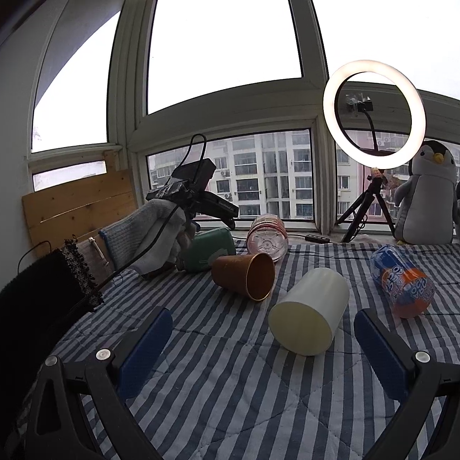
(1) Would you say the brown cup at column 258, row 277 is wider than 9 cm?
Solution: no
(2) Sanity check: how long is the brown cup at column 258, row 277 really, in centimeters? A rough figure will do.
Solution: 10
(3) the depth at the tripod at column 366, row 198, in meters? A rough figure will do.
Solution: 0.48
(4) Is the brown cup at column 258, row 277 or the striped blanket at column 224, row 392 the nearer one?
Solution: striped blanket
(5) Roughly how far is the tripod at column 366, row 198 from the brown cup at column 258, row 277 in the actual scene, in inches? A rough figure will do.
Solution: 13
